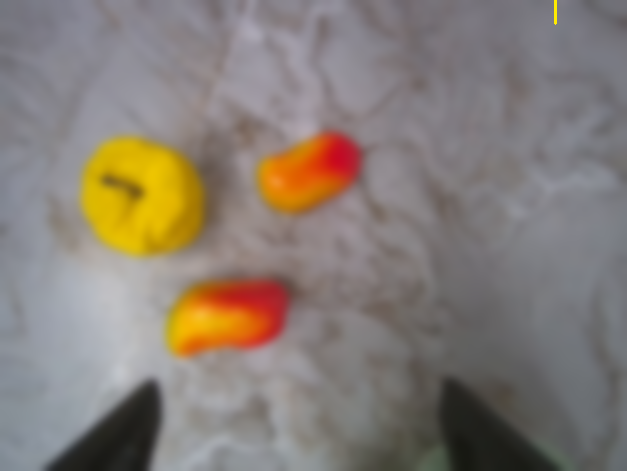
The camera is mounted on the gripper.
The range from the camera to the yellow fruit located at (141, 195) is 0.155 metres.
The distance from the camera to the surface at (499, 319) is 0.261 metres.
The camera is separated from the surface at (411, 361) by 0.240 metres.
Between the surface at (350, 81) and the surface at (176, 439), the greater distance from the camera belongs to the surface at (350, 81).
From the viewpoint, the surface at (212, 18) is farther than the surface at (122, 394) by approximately 0.037 metres.
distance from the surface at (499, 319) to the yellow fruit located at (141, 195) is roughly 0.297 metres
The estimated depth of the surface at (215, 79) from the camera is 0.226 metres.
